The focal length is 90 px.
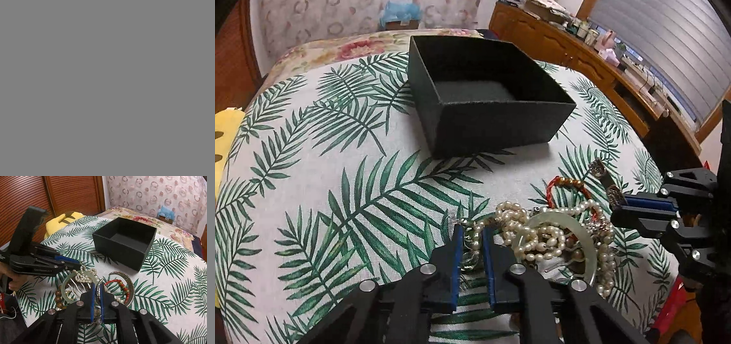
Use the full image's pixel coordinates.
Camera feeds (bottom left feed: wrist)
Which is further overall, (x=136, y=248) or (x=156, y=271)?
(x=136, y=248)

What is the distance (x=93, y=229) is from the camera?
34.0 centimetres

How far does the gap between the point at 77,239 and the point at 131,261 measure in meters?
0.20

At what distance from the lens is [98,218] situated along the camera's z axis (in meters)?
0.42

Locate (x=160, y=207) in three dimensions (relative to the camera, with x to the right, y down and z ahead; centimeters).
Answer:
(122.0, -110.7, 140.1)

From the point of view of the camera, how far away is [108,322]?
0.06 metres

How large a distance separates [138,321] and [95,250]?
0.21 meters

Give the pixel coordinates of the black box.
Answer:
(127, 243)

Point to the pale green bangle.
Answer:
(67,281)

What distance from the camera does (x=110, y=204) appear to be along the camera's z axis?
81.13 inches

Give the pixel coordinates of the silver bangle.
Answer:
(129,286)

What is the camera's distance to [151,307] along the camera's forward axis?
0.14 metres

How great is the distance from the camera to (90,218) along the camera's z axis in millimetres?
432

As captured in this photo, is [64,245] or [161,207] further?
[161,207]

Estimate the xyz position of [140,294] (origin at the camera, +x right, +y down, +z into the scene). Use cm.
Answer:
(7.4, 6.5, 15.8)

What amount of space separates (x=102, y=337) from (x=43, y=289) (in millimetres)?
168

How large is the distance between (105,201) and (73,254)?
228.0 centimetres

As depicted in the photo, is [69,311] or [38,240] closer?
[69,311]

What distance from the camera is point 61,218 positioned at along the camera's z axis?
0.62 meters

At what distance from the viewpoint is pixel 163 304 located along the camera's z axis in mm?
134
